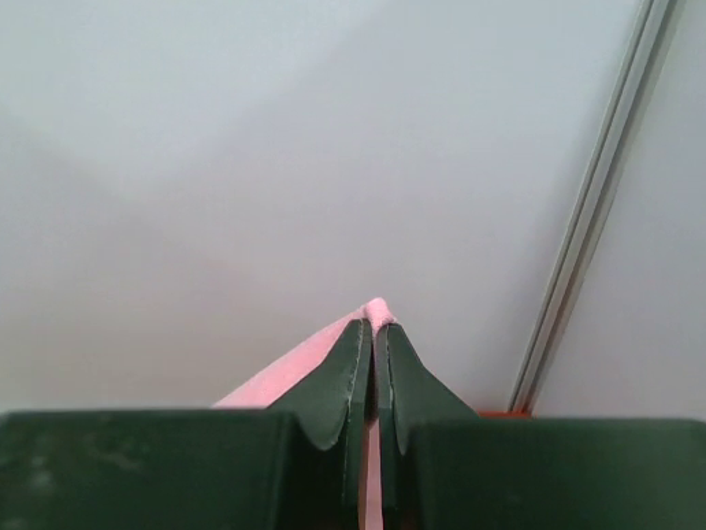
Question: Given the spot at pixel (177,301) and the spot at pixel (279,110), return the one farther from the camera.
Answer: the spot at pixel (177,301)

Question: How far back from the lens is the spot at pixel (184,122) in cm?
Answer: roughly 61.2 cm

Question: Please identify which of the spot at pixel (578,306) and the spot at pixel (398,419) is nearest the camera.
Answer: the spot at pixel (398,419)

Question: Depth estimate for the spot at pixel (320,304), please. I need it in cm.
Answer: roughly 74.6 cm

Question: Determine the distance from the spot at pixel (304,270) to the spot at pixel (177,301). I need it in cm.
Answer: roughly 18.1 cm

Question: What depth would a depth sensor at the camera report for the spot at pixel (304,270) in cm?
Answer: roughly 71.6 cm

